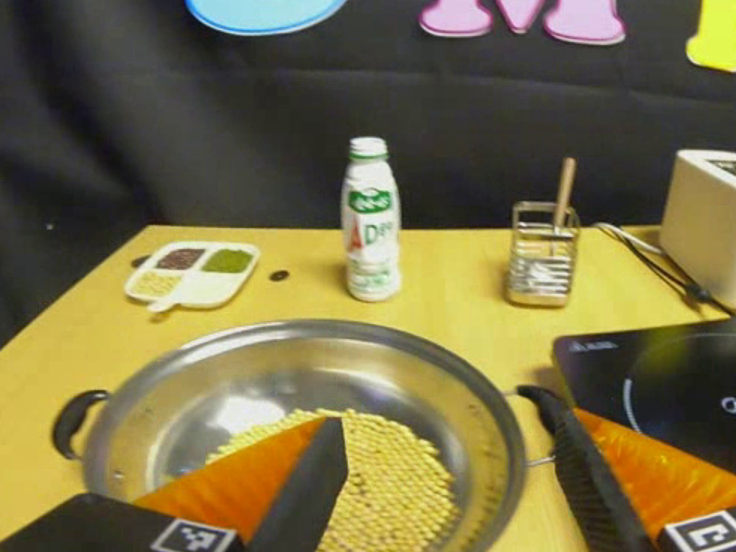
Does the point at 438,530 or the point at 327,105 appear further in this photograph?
the point at 327,105

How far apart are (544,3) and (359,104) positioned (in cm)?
37.2

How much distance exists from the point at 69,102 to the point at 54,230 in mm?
286

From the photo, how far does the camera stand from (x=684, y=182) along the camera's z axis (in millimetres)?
518

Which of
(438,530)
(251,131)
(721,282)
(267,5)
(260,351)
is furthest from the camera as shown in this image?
(251,131)

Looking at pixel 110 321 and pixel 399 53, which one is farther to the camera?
pixel 399 53

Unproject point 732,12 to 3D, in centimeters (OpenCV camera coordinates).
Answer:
(66.2, -53.1, 56.3)

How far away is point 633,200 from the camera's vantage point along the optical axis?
0.802m

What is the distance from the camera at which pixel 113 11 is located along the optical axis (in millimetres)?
624

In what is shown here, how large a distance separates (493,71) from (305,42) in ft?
1.044

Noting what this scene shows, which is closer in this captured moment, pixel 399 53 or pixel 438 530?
pixel 438 530

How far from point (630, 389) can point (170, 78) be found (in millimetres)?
811

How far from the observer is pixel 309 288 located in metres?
0.606

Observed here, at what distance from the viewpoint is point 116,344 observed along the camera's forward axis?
1.603ft

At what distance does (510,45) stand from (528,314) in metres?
0.505

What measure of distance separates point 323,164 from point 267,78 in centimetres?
19.1

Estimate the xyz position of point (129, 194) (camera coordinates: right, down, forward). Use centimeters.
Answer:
(-44.6, -15.1, 80.2)

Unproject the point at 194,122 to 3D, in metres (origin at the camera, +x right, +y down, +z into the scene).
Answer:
(-0.307, -0.283, 0.747)

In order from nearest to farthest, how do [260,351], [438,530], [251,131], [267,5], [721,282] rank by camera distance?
[438,530] < [260,351] < [721,282] < [267,5] < [251,131]

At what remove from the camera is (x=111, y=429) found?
28.9cm

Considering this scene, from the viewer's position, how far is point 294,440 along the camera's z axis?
0.142m

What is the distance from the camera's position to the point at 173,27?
654mm

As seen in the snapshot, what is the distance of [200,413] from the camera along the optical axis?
1.160 feet
